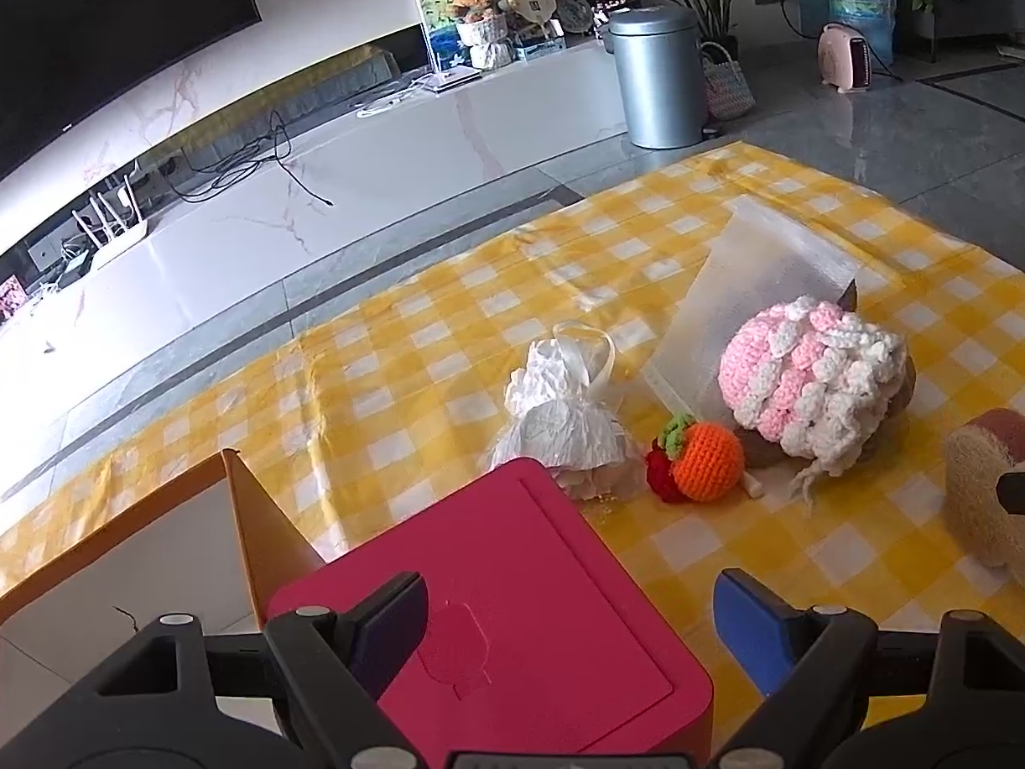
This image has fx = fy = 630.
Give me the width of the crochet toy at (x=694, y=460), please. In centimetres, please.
5.2 centimetres wide.
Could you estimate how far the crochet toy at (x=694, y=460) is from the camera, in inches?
Estimated at 12.6 inches.
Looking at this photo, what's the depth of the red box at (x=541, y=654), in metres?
Looks like 0.175 metres.
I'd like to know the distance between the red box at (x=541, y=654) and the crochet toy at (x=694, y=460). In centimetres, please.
Estimated: 16.9 centimetres.
